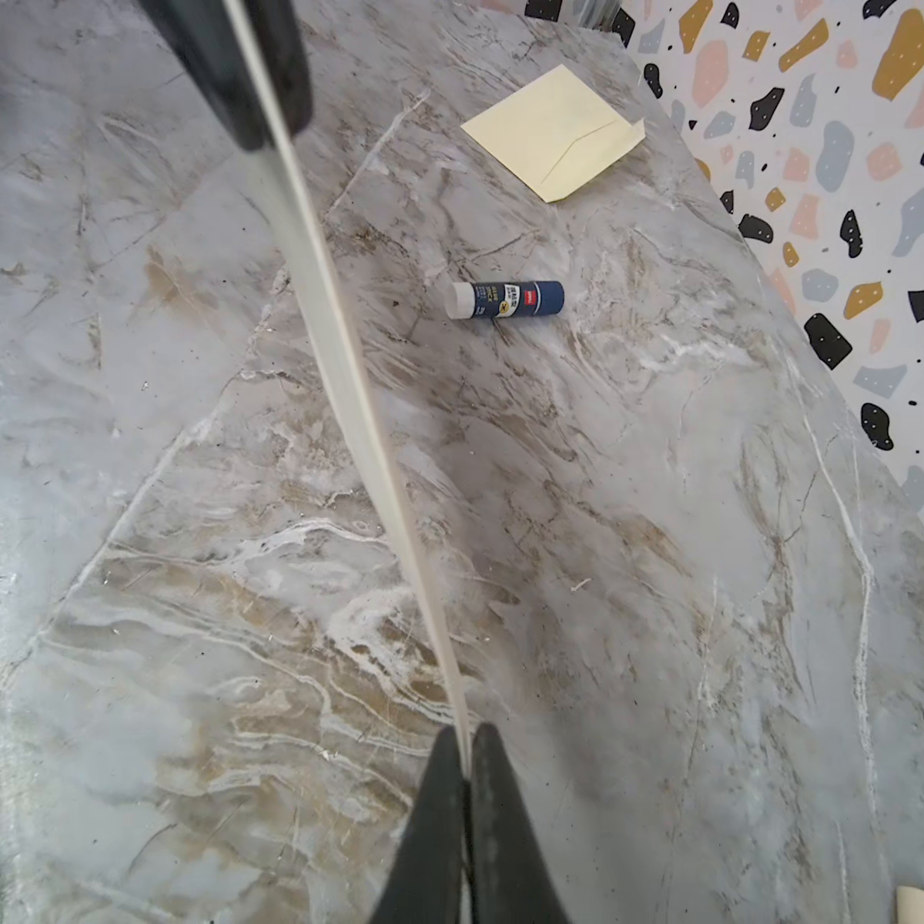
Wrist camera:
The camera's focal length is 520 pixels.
You point straight at the blue glue stick after moving 1.6 cm to the right and 1.0 cm up.
Depth-wise, along the approach, the blue glue stick lies in front of the fingers by 33.7 cm.
